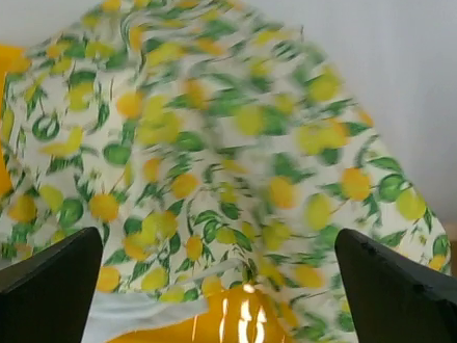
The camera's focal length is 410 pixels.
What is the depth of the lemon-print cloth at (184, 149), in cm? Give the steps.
Actual size ≈ 33.9 cm
Opposite edges: (5, 82), (449, 248)
Size in pixels = √((449 - 5)² + (248 - 82)²) = 474 px
Depth = focal length · actual size / size in pixels = 410 · 33.9 / 474 = 29.3 cm
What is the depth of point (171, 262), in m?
0.316
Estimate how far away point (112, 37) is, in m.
0.302
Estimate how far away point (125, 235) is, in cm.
29.1
